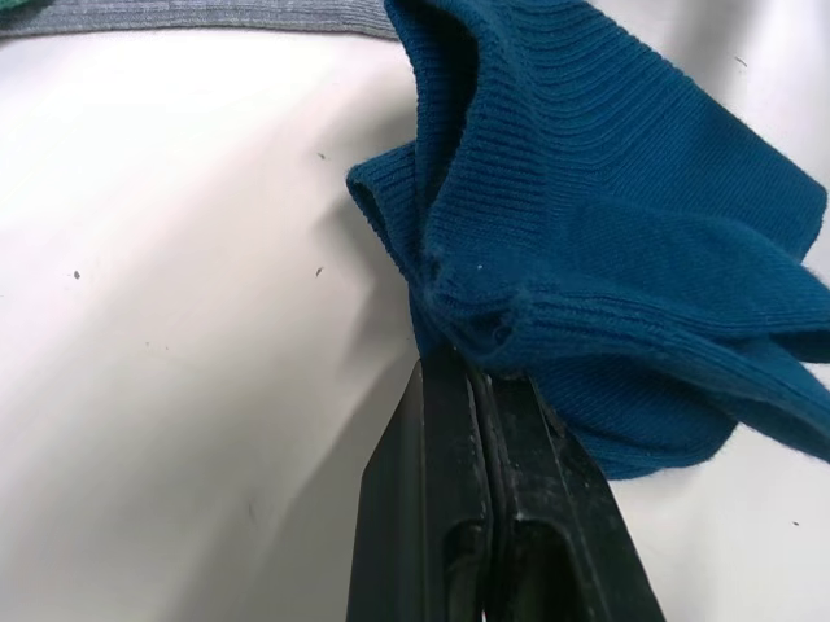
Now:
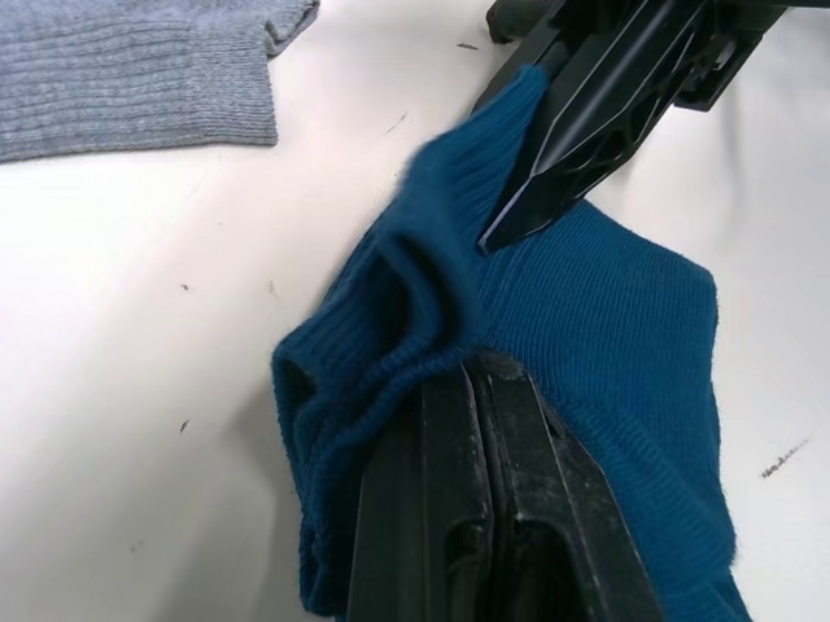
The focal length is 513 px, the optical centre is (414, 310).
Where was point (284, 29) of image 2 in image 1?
out of view
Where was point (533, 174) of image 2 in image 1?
moved
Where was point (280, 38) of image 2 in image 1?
out of view
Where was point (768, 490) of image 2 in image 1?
out of view
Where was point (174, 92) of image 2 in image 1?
out of view
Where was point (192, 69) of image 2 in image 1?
out of view
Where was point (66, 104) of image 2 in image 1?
out of view
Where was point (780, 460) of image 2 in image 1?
out of view
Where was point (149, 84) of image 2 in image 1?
out of view
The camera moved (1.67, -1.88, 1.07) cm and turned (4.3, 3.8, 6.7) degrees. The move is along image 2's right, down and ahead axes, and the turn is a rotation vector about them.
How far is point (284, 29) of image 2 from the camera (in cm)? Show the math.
Match in image 1: out of view, so can't triangulate
Estimated depth ≈ 15.2 cm
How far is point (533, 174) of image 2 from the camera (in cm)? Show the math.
Match in image 1: it moved, so can't triangulate
Estimated depth ≈ 10.5 cm
